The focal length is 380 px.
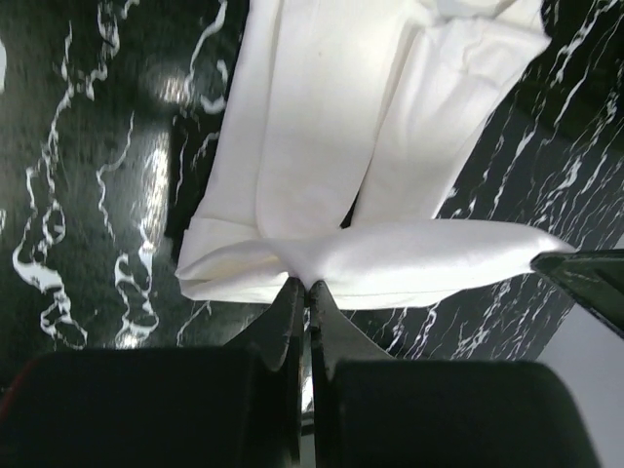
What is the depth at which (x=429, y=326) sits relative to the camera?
0.478 metres

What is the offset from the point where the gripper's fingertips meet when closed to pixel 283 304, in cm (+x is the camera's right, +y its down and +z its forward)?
(-0.7, 0.0, -4.0)

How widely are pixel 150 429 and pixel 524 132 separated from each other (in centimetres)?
43.9

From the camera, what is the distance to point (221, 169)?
253mm

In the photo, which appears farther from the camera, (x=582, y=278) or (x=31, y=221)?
(x=582, y=278)

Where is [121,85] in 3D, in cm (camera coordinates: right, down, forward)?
(-10.6, -8.4, 20.7)

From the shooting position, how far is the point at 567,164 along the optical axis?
451 mm

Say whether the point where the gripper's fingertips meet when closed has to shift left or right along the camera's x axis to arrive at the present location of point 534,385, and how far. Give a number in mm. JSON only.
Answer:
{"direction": "right", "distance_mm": 21}

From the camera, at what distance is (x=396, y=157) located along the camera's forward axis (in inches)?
11.99

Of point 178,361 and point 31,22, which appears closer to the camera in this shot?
point 178,361

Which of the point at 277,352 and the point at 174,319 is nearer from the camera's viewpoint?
the point at 277,352

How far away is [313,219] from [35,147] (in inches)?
7.02

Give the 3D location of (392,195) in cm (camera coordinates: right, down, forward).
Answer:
(6.6, -3.5, 31.7)

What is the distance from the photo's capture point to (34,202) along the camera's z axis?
21.4 centimetres

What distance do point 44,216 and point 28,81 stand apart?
0.246 ft

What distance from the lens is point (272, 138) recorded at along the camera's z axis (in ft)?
0.836

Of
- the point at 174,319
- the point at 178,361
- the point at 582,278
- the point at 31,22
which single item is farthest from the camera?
the point at 174,319

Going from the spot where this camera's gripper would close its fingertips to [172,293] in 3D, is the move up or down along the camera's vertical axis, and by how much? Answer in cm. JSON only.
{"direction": "down", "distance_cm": 2.3}

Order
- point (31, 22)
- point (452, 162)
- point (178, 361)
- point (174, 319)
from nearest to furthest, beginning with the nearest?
point (178, 361) → point (31, 22) → point (174, 319) → point (452, 162)

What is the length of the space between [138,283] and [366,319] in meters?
0.237

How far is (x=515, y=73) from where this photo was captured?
0.320 meters

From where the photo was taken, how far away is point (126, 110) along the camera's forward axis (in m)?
0.214

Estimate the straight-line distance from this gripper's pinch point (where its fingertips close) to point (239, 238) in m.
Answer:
0.136

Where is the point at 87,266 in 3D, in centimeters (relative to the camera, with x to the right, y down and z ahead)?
(-14.7, 1.9, 24.5)

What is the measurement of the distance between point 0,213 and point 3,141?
1.62 inches

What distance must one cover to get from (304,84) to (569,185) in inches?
15.87

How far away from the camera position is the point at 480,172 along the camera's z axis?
0.382 metres
